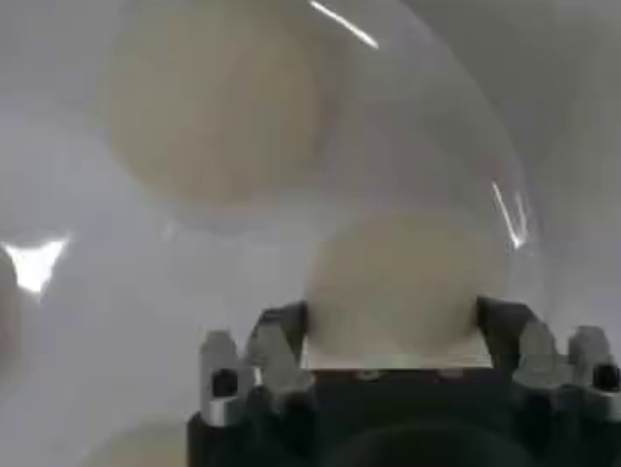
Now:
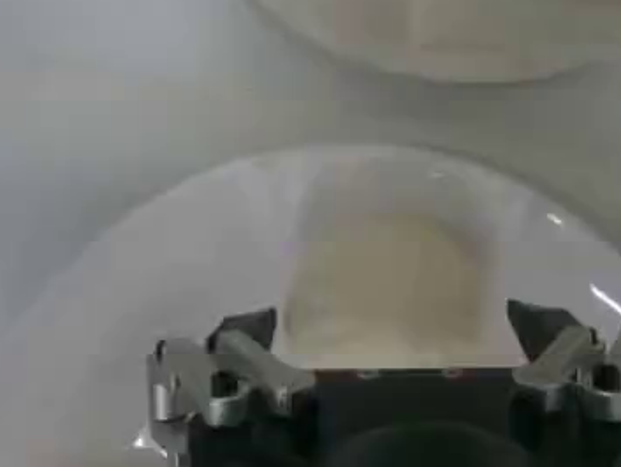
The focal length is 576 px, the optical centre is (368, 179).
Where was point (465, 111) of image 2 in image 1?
out of view
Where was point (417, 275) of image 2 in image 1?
[256, 67]
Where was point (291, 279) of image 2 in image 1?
[113, 46]
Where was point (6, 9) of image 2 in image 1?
out of view
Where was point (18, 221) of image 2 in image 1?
out of view
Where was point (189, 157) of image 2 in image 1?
out of view
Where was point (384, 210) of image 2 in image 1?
out of view
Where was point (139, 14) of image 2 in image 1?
out of view
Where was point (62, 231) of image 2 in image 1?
out of view
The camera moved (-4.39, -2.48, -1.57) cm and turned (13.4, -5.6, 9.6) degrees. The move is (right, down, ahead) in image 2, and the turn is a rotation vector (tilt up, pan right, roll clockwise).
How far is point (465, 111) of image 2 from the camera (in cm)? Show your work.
Same point in image 1: out of view, so can't triangulate
Depth by eye ≈ 27.1 cm
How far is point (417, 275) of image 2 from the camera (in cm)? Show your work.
Same point in image 1: (256, 67)
Lens distortion: small
Corrected for the turn = (256, 67) rotated by (-13.4, 5.6, -9.6) degrees = (309, 218)
Disparity in x = 309 - 417 = -108 px
Pixels from centre = 309 - 368 = -59 px
Depth = (focal length × move right - pixels from centre × move ahead) / disparity = (576 × (-4.39) - (-59) × (-1.57)) / (-108) = (-2528.64 - 92.63) / (-108) = -2621.27 / (-108) = 24.3 cm
